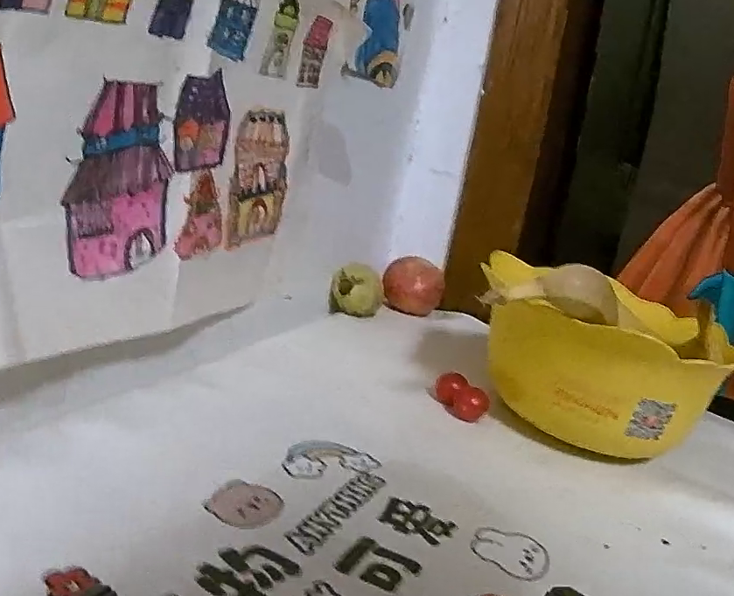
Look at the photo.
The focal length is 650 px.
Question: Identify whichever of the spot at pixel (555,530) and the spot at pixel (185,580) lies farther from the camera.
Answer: the spot at pixel (555,530)

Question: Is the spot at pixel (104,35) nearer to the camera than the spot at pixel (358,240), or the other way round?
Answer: the spot at pixel (104,35)

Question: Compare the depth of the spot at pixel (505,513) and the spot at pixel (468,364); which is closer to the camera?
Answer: the spot at pixel (505,513)

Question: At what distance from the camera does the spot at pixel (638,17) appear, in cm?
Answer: 85.1 centimeters

